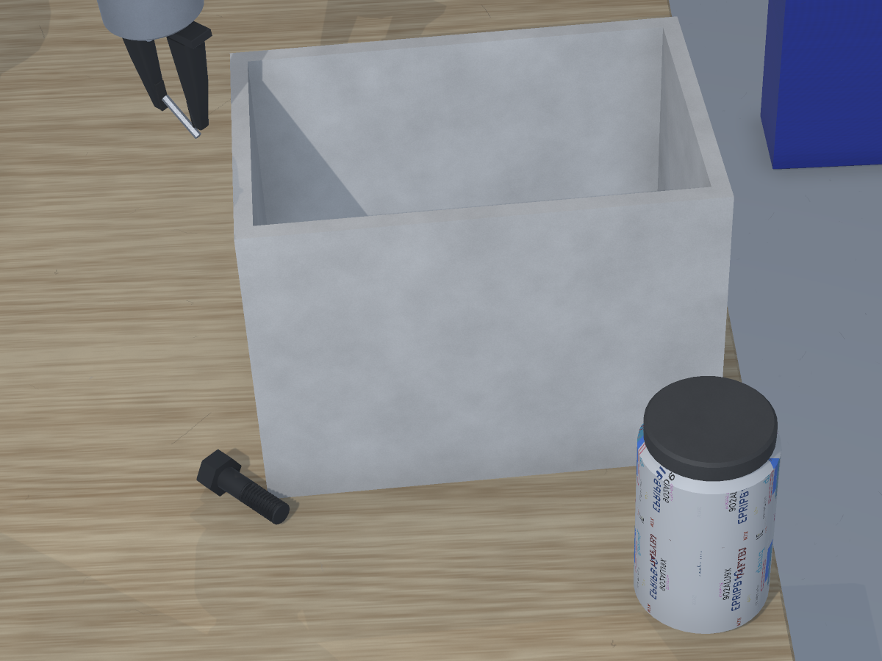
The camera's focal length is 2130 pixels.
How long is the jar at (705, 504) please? 0.16 meters
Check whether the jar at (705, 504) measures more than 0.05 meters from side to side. yes
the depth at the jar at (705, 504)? 1.23 meters
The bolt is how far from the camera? 1.39 meters
